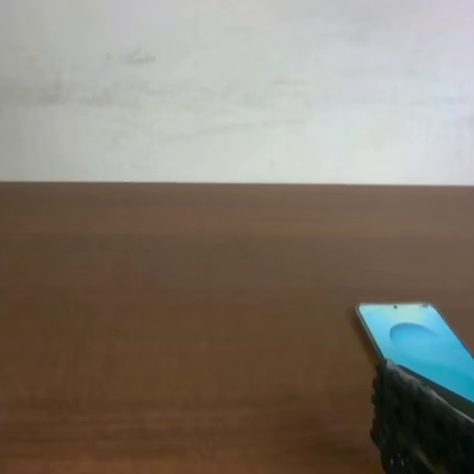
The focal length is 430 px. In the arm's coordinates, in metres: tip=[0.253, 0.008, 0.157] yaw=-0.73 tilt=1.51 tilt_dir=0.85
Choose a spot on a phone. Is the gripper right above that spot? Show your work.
Phone: at (411, 335)
Spot straight below the gripper: below the image
Error right in the image ≈ 0.190 m
Error up in the image ≈ 0.194 m
Image right, in the arm's axes = (cos(yaw), sin(yaw)) = (cos(-0.73), sin(-0.73)) = (0.745, -0.667)
Image up, in the arm's axes = (-sin(yaw), cos(yaw)) = (0.667, 0.745)
Move = error right · image right + error up · image up = 0.190 · (0.745, -0.667) + 0.194 · (0.667, 0.745) = (0.271, 0.018) m
Goal = tip + move = (0.253, 0.008) + (0.271, 0.018) = (0.524, 0.026) m
Distance to move = √(0.271² + 0.018²) = 0.272 m
Lined up (within 0.02 m)? 0.272 ≥ 0.02, so no
